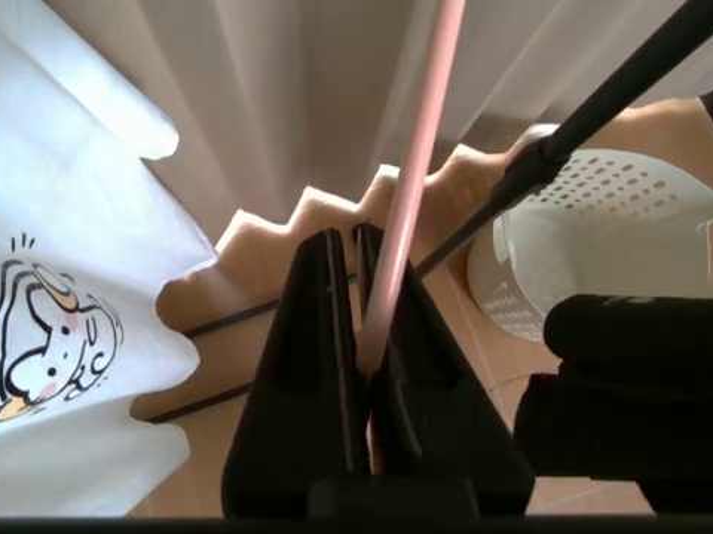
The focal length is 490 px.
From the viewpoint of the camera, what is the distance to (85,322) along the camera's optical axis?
42.9 cm

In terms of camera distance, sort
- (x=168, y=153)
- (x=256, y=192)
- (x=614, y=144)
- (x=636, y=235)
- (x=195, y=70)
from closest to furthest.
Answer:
1. (x=168, y=153)
2. (x=195, y=70)
3. (x=256, y=192)
4. (x=636, y=235)
5. (x=614, y=144)

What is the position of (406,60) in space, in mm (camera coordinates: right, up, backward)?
(60, 260, -617)

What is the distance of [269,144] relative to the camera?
2.378ft

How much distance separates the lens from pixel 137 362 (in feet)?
1.802

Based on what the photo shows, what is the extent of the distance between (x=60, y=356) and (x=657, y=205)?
43.42 inches

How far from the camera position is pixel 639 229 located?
3.648ft

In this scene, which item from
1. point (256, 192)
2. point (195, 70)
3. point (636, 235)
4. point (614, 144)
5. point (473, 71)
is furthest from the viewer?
point (614, 144)

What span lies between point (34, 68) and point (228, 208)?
2.494 feet

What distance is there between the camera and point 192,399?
1.071m

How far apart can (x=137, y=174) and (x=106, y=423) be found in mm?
325

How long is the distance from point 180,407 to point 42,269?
2.461 feet

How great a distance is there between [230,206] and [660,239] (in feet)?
3.000

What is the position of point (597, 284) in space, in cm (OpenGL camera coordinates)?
(57.2, -4.0, -121.9)

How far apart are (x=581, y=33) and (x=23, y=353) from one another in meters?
0.901

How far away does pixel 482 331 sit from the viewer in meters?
1.183

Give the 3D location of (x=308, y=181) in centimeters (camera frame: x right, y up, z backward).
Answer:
(-11.5, 19.9, -112.4)

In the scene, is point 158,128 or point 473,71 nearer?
point 158,128

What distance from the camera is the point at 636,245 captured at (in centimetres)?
112.8

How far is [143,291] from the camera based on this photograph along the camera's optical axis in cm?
68.1

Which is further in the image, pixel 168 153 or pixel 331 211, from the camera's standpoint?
pixel 331 211

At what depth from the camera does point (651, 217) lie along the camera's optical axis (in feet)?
3.529

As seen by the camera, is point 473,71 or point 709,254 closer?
point 473,71
